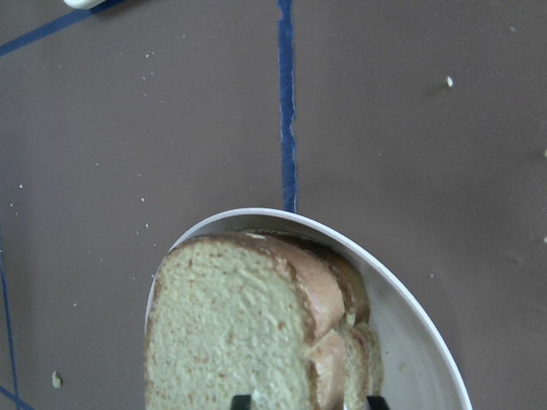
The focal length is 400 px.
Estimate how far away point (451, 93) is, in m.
0.168
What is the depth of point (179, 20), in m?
0.253
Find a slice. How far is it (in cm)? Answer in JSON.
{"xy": [245, 311], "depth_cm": 17.2}
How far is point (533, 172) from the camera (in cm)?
15.4
